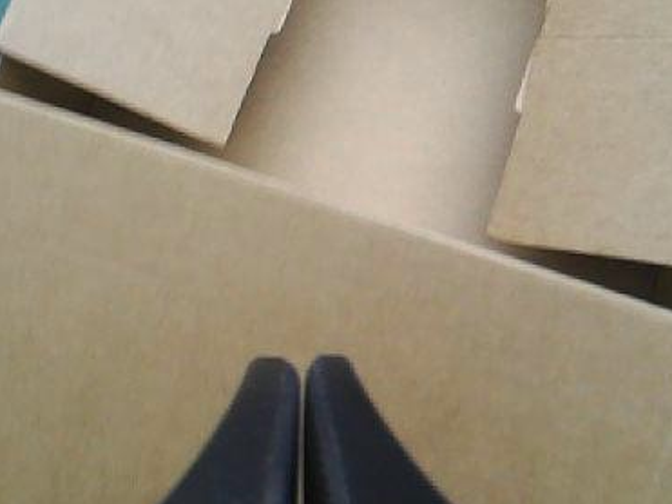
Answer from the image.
(1) In terms of depth, which comes first from the camera: the point at (386, 116) or the point at (259, 472)?
Solution: The point at (259, 472) is in front.
(2) What distance is there between the point at (230, 156) and the point at (272, 494)?
Solution: I'd say 35.5 cm.
(3) For this image, determine the depth of the point at (272, 494).
Solution: Estimated at 8.7 cm.
(4) From the viewpoint of this shot, is the point at (451, 193) under 20 cm away? Return a boolean.
Solution: False
(5) Is the point at (392, 0) more than 92 cm from where the picture was taken? Return a boolean.
Solution: False
